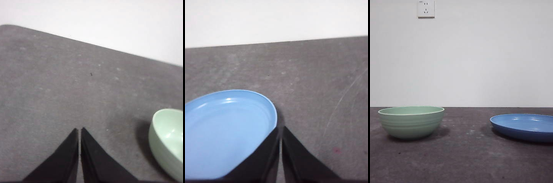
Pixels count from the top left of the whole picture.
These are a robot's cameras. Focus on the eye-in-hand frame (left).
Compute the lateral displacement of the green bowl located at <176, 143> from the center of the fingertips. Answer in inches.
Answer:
Right: 6.7 inches
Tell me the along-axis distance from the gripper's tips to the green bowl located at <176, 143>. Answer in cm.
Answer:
Approx. 15.2 centimeters
